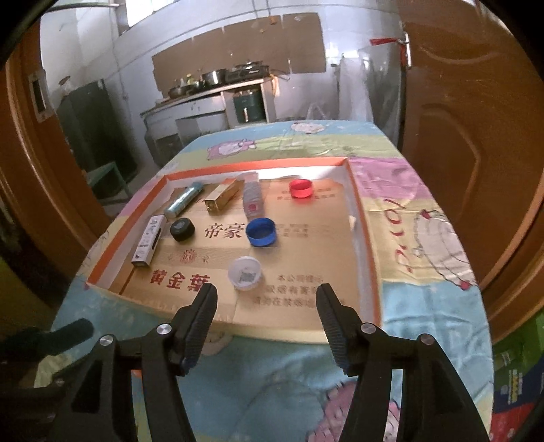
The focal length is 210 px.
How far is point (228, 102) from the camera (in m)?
1.447
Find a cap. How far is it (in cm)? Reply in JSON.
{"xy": [182, 229], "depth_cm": 23.3}
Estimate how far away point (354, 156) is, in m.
0.333
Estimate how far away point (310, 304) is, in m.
0.161
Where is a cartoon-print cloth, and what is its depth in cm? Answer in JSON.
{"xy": [248, 389], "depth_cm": 12.0}
